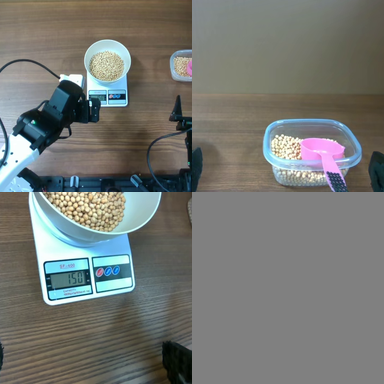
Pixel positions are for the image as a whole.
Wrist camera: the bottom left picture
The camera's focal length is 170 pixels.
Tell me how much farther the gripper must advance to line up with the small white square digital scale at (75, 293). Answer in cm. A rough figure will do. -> 16
